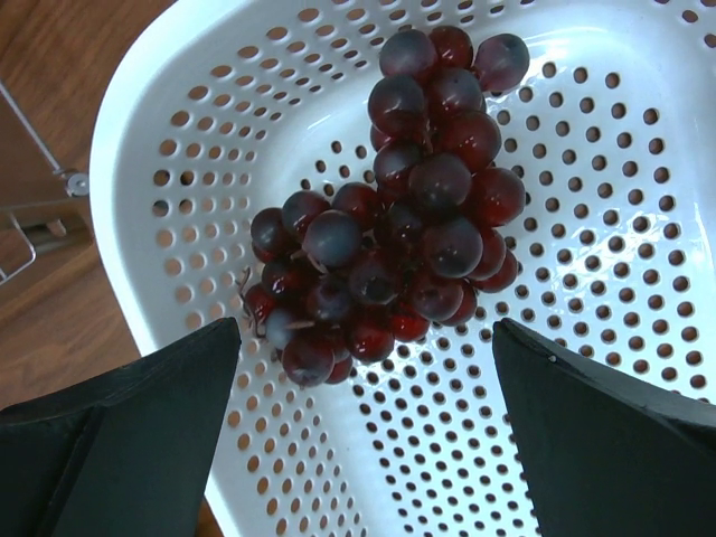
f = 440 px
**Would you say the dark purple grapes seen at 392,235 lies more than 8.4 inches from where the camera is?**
no

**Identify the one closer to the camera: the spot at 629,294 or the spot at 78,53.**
the spot at 629,294

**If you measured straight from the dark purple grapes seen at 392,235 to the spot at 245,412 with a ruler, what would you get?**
about 4.3 inches

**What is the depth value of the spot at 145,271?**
about 6.6 inches

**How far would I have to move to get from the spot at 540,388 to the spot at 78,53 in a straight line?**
about 10.9 inches

